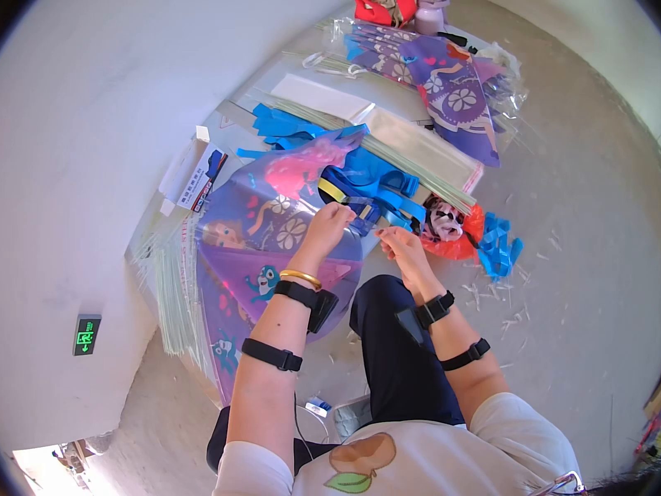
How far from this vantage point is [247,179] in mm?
687

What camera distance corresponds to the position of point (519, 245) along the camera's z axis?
2.916ft

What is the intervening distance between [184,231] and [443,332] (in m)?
0.812

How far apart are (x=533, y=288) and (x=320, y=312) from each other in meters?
1.024

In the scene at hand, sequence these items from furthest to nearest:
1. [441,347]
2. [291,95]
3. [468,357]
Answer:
[291,95], [441,347], [468,357]

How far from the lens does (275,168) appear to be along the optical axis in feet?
1.945

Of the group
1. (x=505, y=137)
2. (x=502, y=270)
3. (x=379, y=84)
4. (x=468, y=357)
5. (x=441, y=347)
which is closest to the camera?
(x=468, y=357)

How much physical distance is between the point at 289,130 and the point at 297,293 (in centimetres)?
55.6

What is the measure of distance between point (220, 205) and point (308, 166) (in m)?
0.344

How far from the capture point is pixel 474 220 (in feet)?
2.754

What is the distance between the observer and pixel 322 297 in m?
0.382

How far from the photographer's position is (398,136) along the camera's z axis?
59.1 centimetres

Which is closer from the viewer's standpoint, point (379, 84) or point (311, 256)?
point (311, 256)

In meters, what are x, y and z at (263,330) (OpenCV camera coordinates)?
(-0.089, 0.108, 0.314)

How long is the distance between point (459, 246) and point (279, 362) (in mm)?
803

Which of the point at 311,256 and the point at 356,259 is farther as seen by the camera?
the point at 356,259

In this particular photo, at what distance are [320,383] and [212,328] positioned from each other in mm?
610

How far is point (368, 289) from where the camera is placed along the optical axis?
0.527 meters

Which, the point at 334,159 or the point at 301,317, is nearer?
the point at 301,317

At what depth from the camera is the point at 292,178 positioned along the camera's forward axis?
0.550 metres

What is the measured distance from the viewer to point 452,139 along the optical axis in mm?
566

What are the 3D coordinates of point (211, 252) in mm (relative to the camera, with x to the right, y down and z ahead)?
(-340, 11, 674)

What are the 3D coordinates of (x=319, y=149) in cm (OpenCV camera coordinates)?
(-3.0, -25.6, 63.0)
